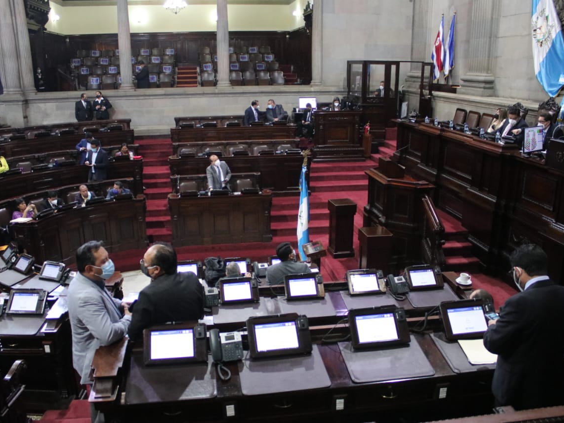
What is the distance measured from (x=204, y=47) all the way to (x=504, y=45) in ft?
35.3

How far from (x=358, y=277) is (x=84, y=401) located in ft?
8.29

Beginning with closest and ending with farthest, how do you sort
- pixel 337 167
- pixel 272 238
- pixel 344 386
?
pixel 344 386 < pixel 272 238 < pixel 337 167

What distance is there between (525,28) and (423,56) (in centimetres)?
463

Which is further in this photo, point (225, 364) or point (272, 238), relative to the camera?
point (272, 238)

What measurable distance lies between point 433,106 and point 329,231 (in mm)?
5736

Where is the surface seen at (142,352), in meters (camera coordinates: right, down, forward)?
(-0.85, 0.86, 3.01)

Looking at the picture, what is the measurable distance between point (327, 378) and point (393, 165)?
5.07m

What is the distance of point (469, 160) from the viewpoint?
7.32 m

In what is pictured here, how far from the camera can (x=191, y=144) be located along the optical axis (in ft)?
34.3

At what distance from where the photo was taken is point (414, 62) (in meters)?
13.8

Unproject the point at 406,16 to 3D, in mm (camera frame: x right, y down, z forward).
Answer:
(3606, -5669, 14464)

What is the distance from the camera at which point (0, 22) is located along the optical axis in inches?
492

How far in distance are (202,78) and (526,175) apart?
10993 mm

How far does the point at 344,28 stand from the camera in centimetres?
1430

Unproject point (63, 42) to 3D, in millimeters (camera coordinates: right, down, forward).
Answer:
(-7460, -5782, 16869)

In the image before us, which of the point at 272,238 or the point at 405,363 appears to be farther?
the point at 272,238

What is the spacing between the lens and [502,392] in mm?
2717

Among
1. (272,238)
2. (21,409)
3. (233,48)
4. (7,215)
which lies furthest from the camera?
(233,48)

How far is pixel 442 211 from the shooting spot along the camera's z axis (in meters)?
8.15

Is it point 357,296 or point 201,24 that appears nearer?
point 357,296

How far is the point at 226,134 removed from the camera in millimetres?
11541

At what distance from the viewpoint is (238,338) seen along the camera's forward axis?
9.90ft
